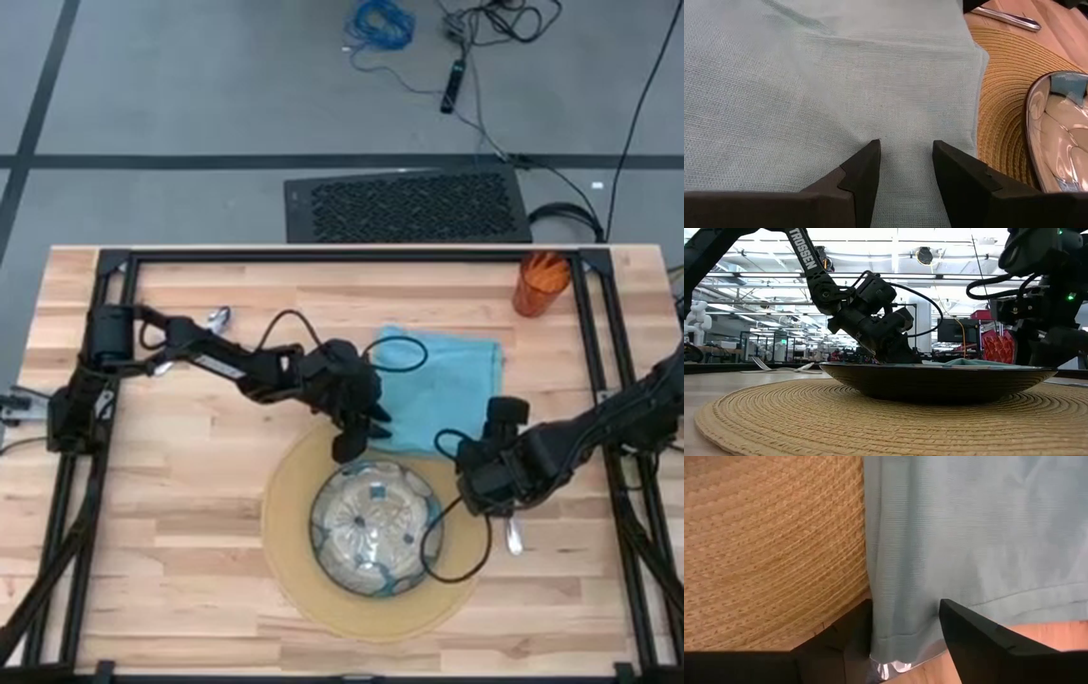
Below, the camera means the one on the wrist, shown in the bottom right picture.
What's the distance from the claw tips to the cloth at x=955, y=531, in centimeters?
4.9cm.

